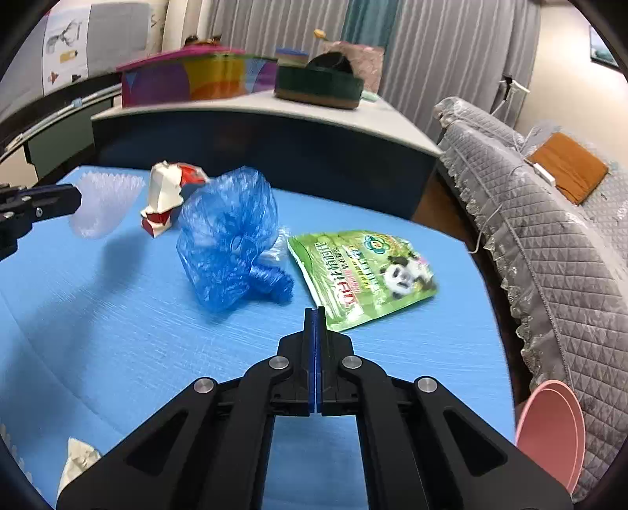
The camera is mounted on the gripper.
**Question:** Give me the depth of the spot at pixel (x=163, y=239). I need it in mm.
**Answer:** 203

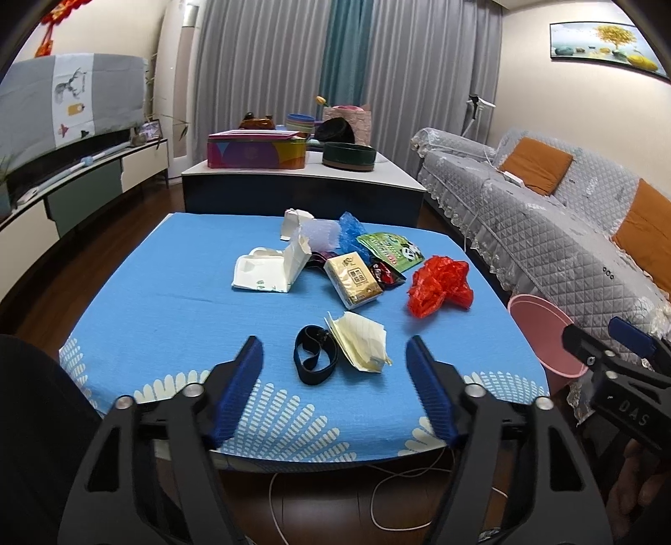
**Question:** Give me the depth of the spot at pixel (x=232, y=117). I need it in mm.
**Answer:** 1906

